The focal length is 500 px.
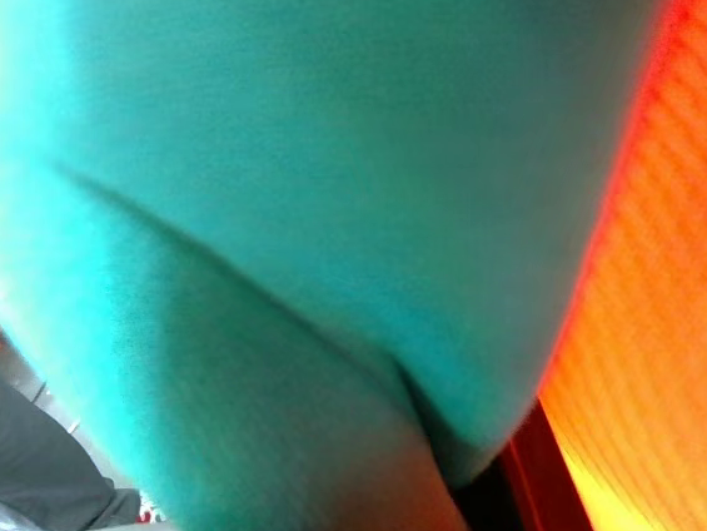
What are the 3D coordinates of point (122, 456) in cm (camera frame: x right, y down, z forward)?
(-2.5, 2.1, 5.3)

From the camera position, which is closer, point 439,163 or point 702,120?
point 439,163

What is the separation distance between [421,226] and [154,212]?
0.03m

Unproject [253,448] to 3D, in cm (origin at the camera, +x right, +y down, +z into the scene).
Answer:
(-1.0, 1.9, 5.0)

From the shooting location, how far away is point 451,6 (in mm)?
53

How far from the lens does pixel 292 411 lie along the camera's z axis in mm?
51

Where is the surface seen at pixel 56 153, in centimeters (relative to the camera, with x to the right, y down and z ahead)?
(-3.1, -1.2, 5.1)

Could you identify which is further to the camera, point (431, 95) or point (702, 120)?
point (702, 120)

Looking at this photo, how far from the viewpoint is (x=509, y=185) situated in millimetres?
59

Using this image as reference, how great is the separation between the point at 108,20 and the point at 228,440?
0.141ft

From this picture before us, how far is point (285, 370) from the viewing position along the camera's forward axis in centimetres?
5.2

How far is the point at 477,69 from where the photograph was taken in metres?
0.05

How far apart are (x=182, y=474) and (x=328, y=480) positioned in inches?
0.59

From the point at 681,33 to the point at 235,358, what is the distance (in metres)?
0.08

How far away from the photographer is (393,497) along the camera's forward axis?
5.4cm

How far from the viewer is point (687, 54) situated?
78mm

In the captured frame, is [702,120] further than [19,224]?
Yes

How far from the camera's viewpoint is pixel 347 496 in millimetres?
51

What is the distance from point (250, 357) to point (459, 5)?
1.73 inches

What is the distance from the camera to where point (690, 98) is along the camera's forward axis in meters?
0.08
